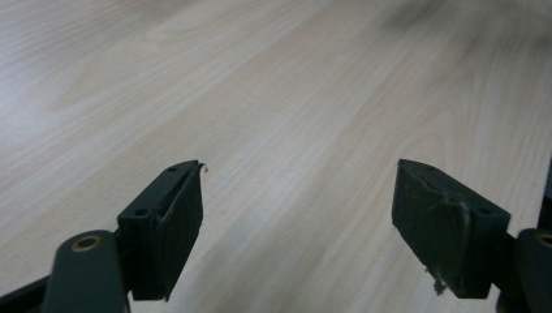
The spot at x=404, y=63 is 0 cm above the tabletop.
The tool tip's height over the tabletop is 3 cm.
